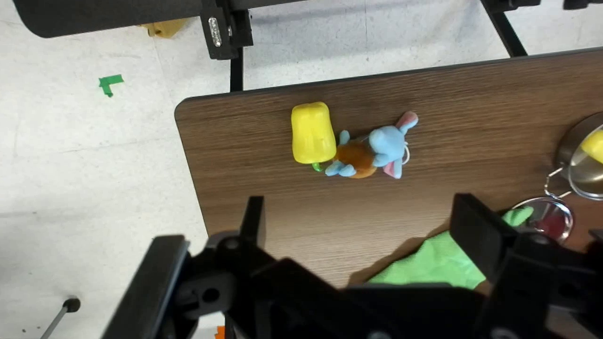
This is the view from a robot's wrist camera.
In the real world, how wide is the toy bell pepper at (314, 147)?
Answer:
The toy bell pepper at (314, 147) is approximately 3.7 cm in width.
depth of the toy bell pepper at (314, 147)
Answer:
Seen from the camera, the toy bell pepper at (314, 147) lies at a depth of 30.0 cm.
